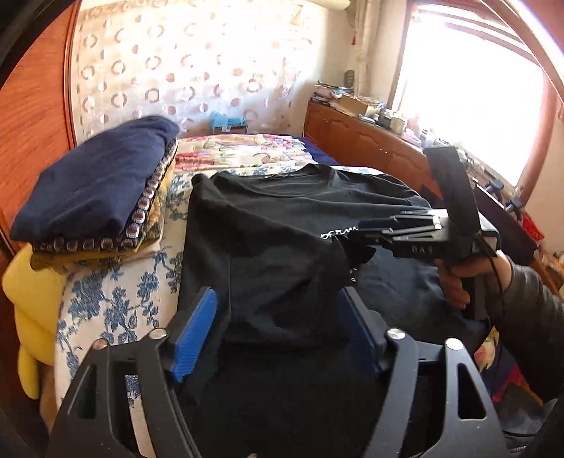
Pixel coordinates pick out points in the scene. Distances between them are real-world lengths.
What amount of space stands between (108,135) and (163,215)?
0.512 feet

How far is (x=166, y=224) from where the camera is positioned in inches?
10.11

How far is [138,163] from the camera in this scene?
196 mm

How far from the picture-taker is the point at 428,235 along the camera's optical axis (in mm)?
164

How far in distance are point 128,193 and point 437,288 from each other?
0.368 meters

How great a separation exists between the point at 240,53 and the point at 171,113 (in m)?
0.820

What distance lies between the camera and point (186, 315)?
8.6 centimetres

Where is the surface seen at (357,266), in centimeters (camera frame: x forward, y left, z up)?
(24.5, -9.7, -3.5)

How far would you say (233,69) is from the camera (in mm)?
1490

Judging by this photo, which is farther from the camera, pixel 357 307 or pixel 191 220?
pixel 191 220

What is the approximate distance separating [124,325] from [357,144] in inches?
74.67

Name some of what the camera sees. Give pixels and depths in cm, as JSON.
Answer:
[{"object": "floral bedspread", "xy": [116, 302], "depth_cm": 16.5}, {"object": "black T-shirt", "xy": [282, 225], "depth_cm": 24.8}]

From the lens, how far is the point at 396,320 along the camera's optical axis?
0.193 m

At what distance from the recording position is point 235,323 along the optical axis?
0.565ft

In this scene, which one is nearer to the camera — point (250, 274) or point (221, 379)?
point (221, 379)

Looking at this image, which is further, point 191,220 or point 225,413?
point 191,220

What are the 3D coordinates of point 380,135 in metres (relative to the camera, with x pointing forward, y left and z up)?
(1.406, -0.801, 0.789)

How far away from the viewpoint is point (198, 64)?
133.1cm
